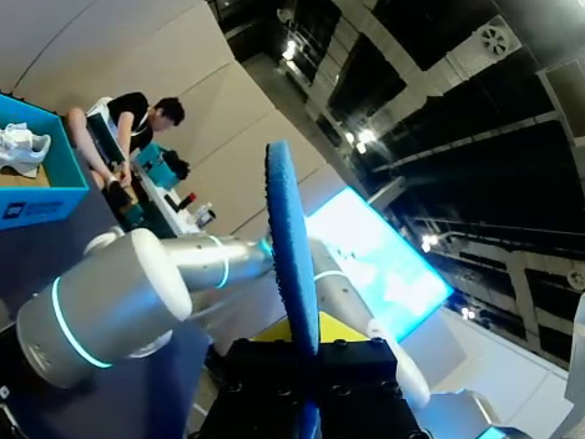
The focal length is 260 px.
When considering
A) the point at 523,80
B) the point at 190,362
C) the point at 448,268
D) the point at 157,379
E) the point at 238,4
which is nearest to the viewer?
the point at 157,379

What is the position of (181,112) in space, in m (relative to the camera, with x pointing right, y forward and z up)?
(-0.829, 1.706, 0.770)

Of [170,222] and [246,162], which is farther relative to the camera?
[246,162]

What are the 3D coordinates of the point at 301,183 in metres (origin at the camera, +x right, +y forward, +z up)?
(0.071, 2.172, 0.294)

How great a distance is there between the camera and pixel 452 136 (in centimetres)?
397.9

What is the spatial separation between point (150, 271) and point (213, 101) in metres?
2.566

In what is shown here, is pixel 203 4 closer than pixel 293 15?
Yes

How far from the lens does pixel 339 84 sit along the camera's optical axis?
5.504m

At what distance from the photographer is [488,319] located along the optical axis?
17.802 feet

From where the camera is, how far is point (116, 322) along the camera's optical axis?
6.63 inches

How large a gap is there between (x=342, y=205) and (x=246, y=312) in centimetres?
116.9

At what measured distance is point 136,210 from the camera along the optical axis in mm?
1568

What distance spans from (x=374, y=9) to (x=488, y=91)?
2.349 metres

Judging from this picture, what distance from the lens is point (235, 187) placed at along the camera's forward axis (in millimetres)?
2221

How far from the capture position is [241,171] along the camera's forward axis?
224.8 cm

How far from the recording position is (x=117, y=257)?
184 mm

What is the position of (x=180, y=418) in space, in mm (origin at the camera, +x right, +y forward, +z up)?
(-306, 498, -518)

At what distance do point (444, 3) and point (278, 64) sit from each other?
507.5 cm

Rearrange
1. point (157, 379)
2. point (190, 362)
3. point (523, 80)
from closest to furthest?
point (157, 379)
point (190, 362)
point (523, 80)

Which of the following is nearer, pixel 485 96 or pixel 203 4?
pixel 203 4

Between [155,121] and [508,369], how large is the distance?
11.734 feet

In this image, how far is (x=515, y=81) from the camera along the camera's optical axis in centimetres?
222.1

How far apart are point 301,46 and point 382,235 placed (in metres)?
5.840
